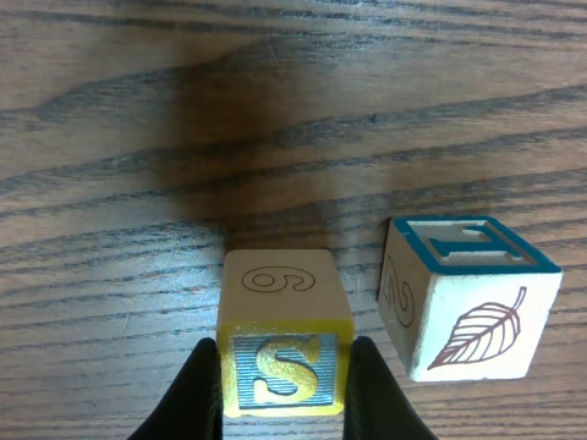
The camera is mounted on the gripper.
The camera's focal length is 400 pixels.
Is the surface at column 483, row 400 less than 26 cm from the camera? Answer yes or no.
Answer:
Yes
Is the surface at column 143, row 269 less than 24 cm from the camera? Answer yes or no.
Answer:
Yes
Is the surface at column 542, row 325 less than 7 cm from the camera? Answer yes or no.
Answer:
No
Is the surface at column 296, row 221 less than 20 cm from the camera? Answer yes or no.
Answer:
Yes
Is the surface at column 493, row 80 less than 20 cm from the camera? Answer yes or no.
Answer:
Yes
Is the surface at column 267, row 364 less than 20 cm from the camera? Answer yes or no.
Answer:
Yes
